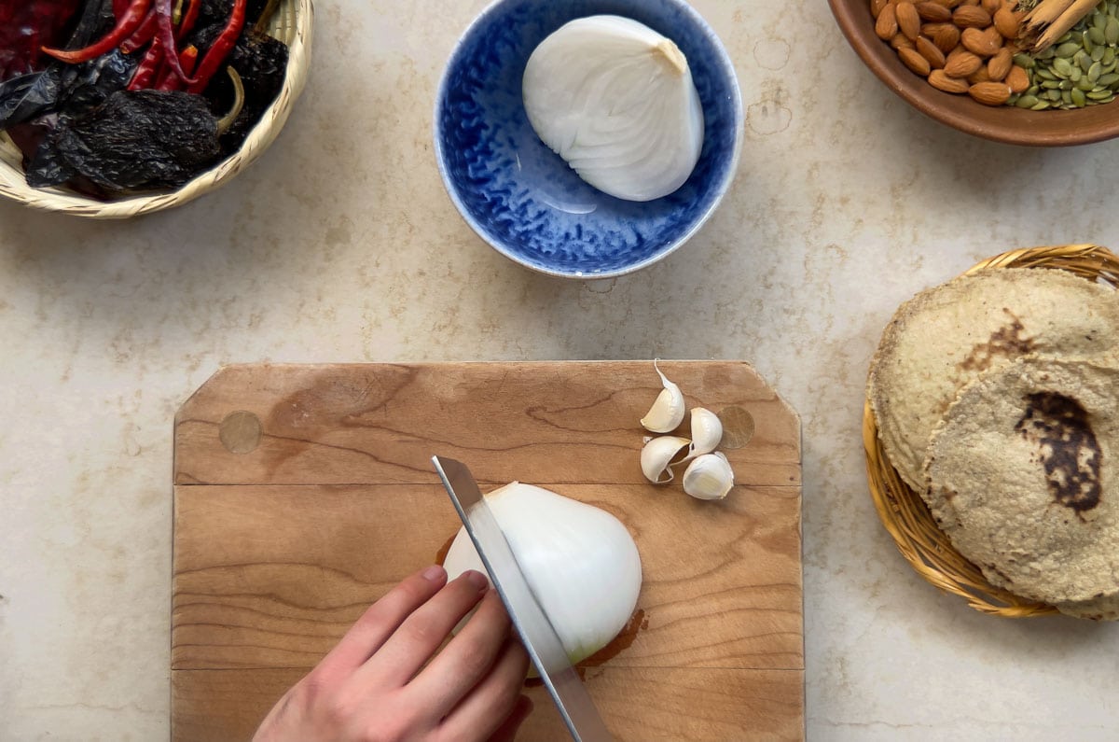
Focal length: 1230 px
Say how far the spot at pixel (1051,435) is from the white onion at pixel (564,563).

24.2 centimeters

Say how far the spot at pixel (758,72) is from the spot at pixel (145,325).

35.9 centimeters

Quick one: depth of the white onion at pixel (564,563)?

56.2 centimeters

